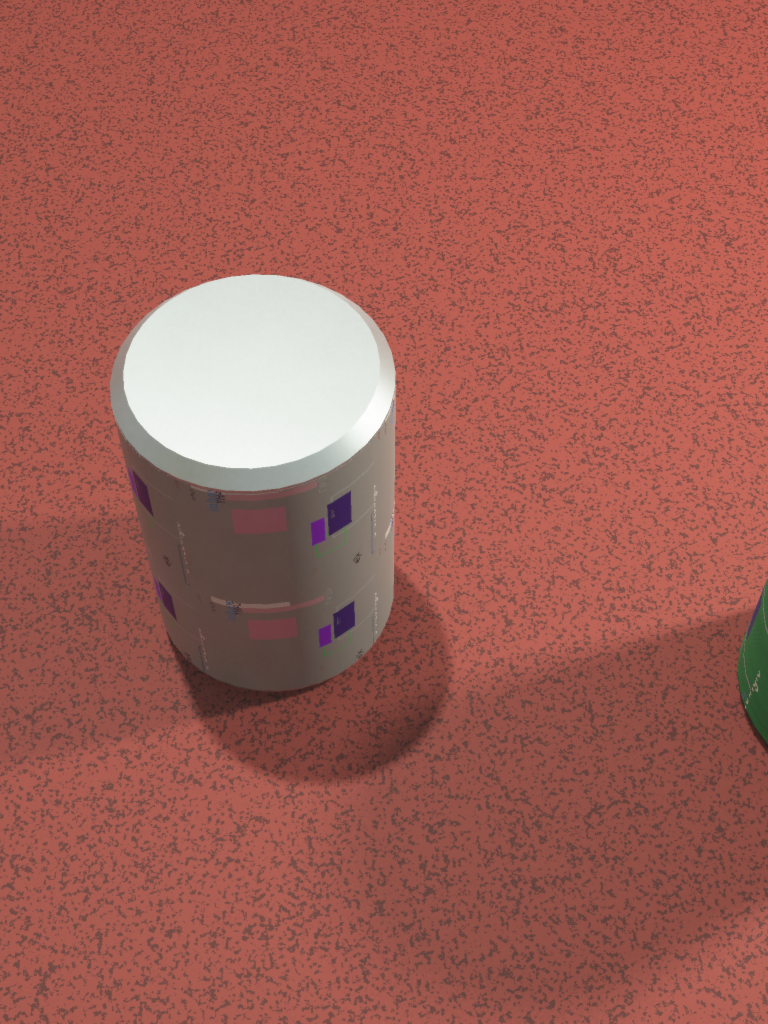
Please tell me the depth of the can near [263, 475] as seen from the camera. I need it in centimetres.
Answer:
It's about 35.5 centimeters away.
Please tell me the depth of the point at [751, 669] as seen from the camera. I need it in centimetres.
Answer:
It's about 42.4 centimeters away.
Please tell me the depth of the point at [221, 645] as seen from the camera. I need it in centimetres.
Answer:
It's about 42.1 centimeters away.
Please tell me the depth of the point at [549, 34] as seen from the camera. I need it in centimetres.
Answer:
It's about 63.1 centimeters away.
Please tell me the depth of the point at [153, 604] as seen from the camera. I need it in centimetres.
Answer:
It's about 46.1 centimeters away.
Please tell me the depth of the point at [231, 550] as seen from the camera. I need it in centimetres.
Answer:
It's about 37.7 centimeters away.
Camera-to-point at [745, 636] range? I need it in centimetres.
Answer:
The camera is 43.8 centimeters from the point at [745, 636].
